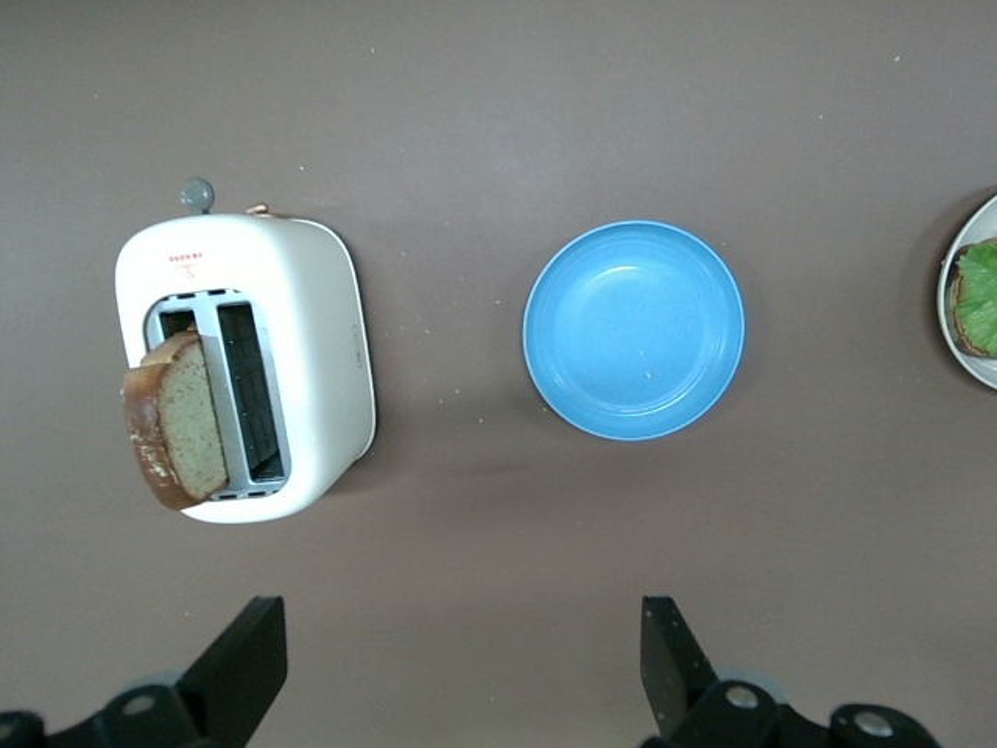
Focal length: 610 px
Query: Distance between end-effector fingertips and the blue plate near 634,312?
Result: 43 centimetres
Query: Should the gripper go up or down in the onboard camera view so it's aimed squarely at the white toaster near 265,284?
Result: Up
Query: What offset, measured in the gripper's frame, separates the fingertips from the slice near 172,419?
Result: Left: 20 centimetres, up: 2 centimetres, forward: 21 centimetres
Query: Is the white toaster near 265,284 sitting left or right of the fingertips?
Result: Left
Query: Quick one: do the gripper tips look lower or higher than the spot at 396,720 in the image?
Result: Higher
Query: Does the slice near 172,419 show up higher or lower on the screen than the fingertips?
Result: Higher
